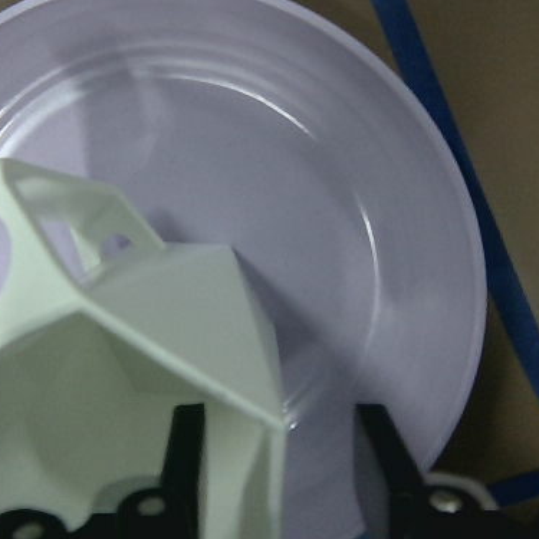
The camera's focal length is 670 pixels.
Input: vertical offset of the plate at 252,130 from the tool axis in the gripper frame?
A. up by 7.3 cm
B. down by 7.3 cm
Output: A.
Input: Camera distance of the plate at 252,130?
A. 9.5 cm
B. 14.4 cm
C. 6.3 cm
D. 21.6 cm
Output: D.
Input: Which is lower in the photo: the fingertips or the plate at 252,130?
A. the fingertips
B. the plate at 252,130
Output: A.
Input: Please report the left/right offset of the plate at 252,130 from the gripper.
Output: left by 0.7 cm
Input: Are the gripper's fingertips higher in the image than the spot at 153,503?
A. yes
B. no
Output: A.
